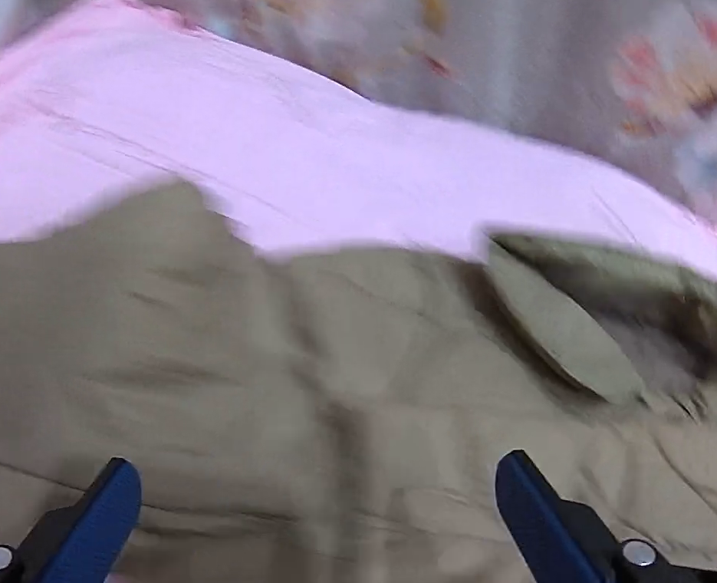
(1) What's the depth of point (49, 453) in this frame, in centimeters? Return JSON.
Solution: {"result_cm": 13.1}
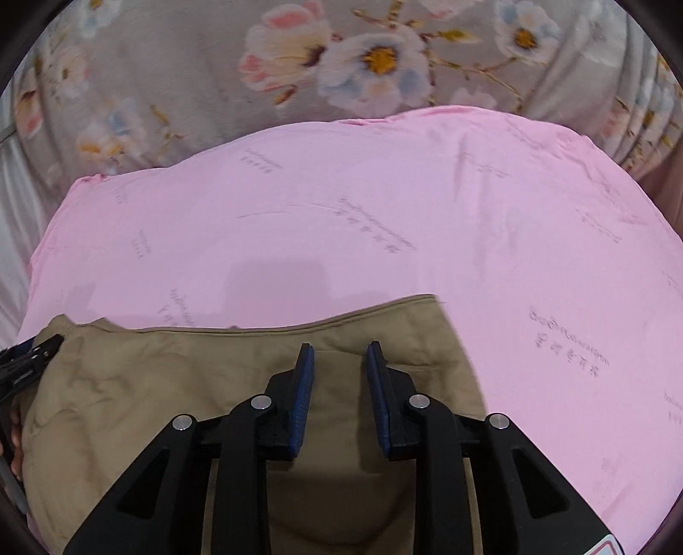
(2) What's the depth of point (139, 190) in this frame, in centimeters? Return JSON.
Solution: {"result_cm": 40.8}
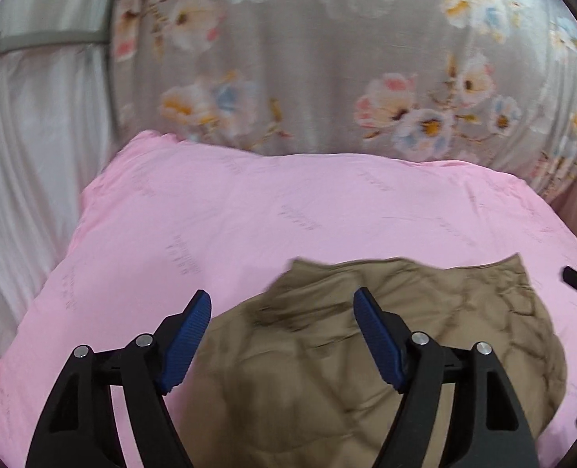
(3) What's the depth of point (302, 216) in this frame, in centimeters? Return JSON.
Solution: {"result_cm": 46.6}
